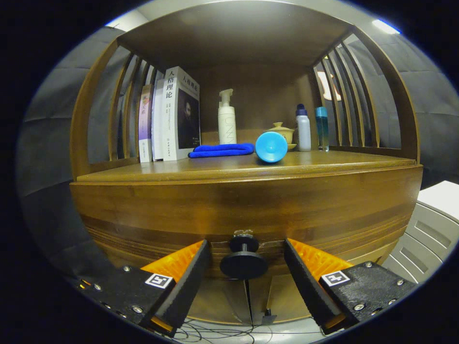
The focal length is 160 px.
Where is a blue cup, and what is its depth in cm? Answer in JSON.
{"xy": [271, 147], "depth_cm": 14.7}
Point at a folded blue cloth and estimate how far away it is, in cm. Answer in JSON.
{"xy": [222, 150], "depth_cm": 32.6}
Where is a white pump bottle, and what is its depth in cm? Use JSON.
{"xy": [227, 118], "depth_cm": 36.1}
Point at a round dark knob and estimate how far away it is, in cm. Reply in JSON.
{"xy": [244, 261], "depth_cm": 10.3}
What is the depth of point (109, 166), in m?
0.229
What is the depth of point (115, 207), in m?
0.136
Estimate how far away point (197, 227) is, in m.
0.137
